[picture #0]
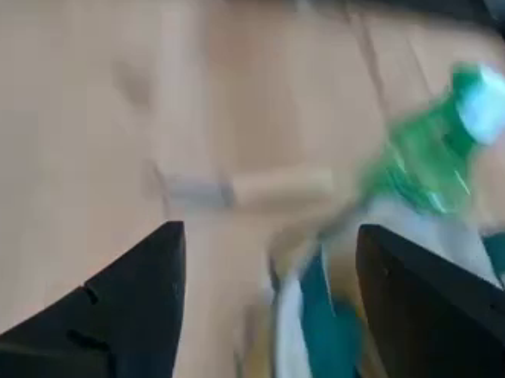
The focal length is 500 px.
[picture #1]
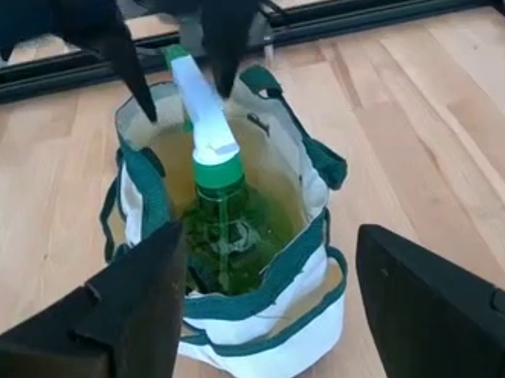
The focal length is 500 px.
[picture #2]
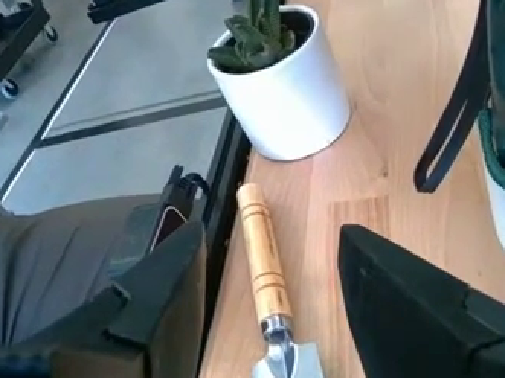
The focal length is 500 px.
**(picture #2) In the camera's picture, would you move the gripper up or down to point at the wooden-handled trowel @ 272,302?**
Down, as the camera sees it.

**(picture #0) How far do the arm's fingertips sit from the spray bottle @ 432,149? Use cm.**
32.5 cm in a straight line.

